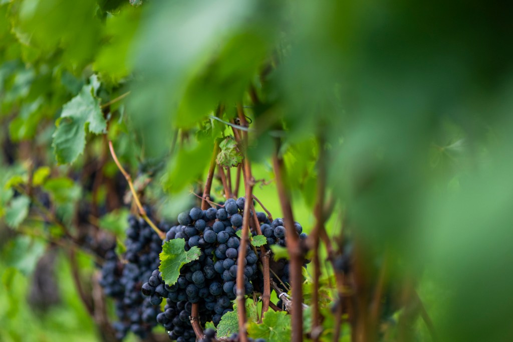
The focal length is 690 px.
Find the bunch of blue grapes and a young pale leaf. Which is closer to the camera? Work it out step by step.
Bunch of blue grapes: pixel (213, 266), depth ≈ 70.5 cm
Young pale leaf: pixel (77, 124), depth ≈ 90.0 cm
Comparison: 70.5 < 90.0
Closer: bunch of blue grapes
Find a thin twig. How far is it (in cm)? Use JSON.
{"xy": [264, 265], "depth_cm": 69.9}
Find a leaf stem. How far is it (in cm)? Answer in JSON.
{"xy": [134, 193], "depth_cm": 89.9}
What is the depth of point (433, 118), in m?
0.412
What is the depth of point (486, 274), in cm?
38.2
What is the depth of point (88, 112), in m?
0.889
